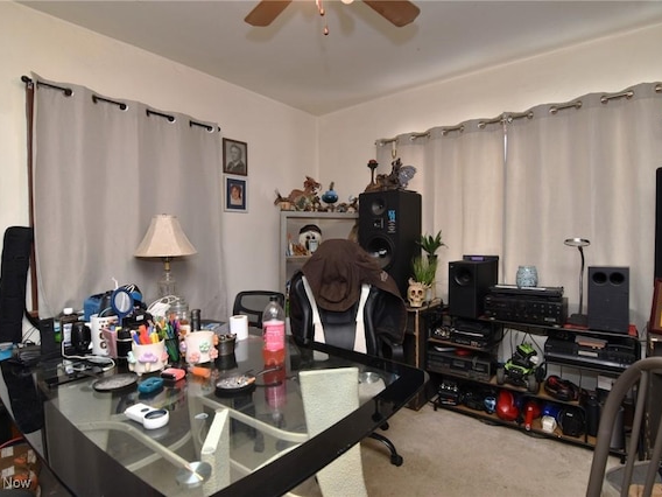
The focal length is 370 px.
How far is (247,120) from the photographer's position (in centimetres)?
323

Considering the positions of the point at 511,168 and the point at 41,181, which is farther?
the point at 511,168

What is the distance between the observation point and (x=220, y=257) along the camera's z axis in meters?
2.93

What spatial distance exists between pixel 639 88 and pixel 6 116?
11.9ft

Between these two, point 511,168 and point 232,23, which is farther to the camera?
point 511,168

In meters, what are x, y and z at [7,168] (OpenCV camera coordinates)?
(-1.75, -0.43, 2.04)

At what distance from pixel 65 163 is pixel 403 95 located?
8.47ft

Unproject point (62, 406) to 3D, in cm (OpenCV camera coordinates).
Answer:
(-81, 48, 113)

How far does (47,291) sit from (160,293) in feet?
1.99

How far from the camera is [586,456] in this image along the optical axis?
2105 mm

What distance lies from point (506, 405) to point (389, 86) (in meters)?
2.62

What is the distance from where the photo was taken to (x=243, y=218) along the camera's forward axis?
3.21 m

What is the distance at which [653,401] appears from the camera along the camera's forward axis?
1.81 m

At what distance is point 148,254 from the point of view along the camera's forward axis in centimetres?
226

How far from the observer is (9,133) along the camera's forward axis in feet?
6.72

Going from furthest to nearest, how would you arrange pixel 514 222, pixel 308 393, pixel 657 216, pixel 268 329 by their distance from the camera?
1. pixel 514 222
2. pixel 657 216
3. pixel 268 329
4. pixel 308 393

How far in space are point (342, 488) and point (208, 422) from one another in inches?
28.1

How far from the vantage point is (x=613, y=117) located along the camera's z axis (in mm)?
2288

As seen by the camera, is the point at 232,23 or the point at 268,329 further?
the point at 232,23

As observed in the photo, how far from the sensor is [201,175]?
2791mm

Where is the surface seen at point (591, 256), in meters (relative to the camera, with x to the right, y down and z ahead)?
(1.70, 0.05, 2.37)

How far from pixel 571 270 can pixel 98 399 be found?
2688 mm

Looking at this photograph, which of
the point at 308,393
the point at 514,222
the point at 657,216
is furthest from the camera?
the point at 514,222
